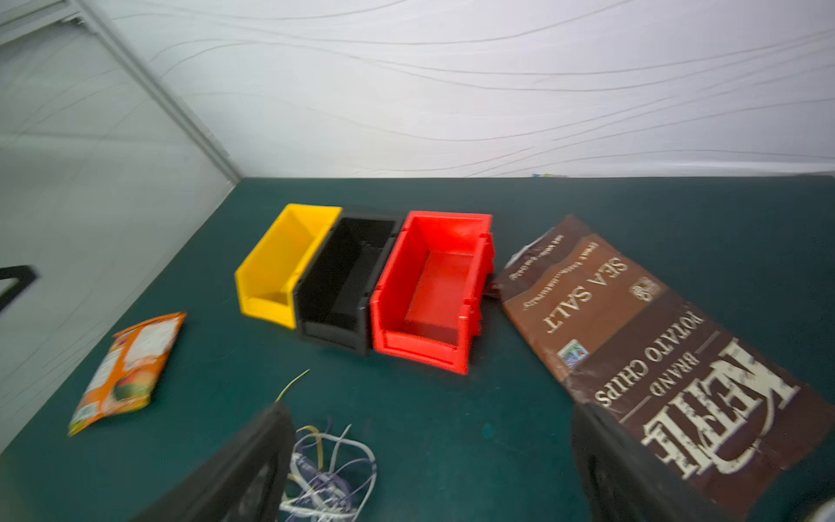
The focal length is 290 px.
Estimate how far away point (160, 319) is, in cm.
52.5
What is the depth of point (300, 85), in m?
0.590
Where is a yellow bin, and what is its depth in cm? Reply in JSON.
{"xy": [268, 274], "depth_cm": 49.6}
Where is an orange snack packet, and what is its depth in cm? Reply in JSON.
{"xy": [123, 381], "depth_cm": 45.6}
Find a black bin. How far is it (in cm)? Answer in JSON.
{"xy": [332, 294], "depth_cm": 46.7}
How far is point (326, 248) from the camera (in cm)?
44.9
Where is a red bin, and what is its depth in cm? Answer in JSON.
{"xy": [430, 285], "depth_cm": 44.2}
